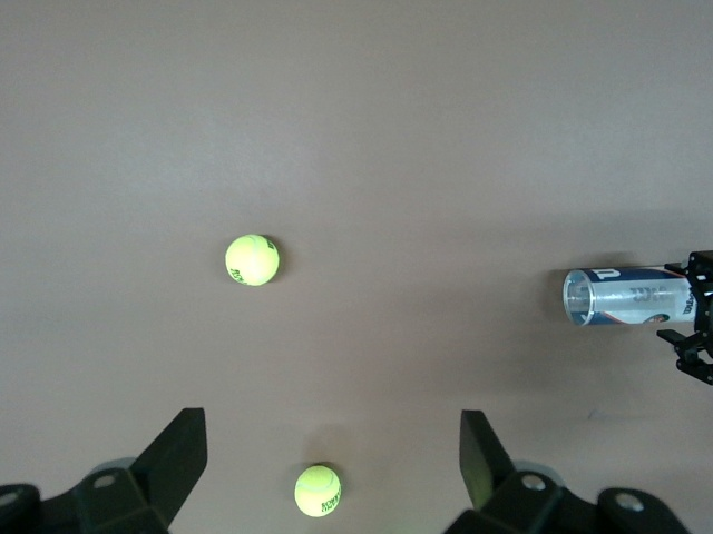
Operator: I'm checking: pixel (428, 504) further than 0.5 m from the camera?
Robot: yes
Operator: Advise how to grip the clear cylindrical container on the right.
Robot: Grip it gently around its sides so that the thin clear wall isn't crushed.
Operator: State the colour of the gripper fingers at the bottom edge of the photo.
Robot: The gripper fingers are black.
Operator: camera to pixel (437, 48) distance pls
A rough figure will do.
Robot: 0.56 m
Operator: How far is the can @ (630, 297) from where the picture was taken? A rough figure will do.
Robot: 0.54 m
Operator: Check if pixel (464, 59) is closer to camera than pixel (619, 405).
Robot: yes
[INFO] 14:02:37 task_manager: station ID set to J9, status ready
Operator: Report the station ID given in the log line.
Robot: The station ID is J9.
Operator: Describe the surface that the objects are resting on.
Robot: They are on a plain, smooth grey surface.
